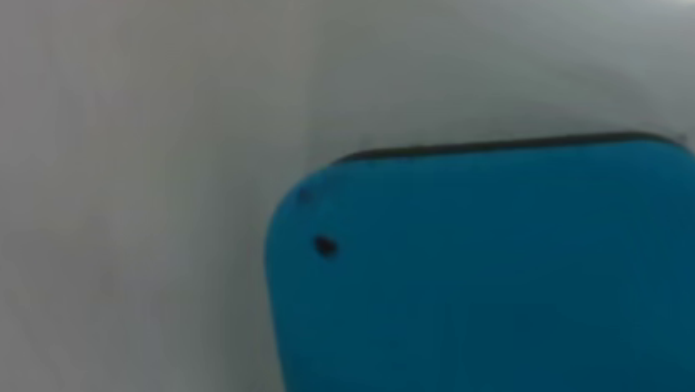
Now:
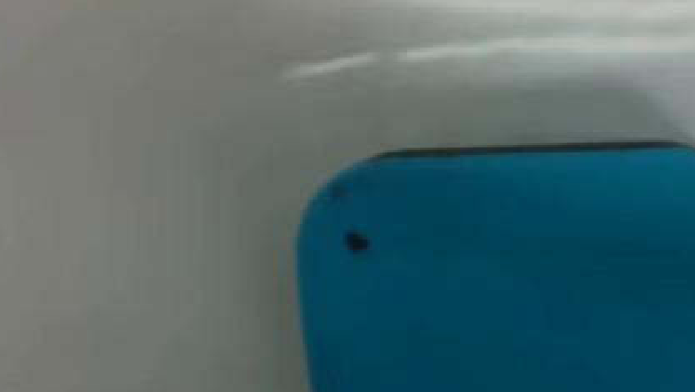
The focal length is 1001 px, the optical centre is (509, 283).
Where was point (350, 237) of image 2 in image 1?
moved
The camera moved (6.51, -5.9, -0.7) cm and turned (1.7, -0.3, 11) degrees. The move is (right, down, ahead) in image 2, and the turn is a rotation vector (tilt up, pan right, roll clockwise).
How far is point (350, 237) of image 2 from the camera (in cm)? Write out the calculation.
In image 1: it moved, so can't triangulate
Estimated depth ≈ 11.6 cm
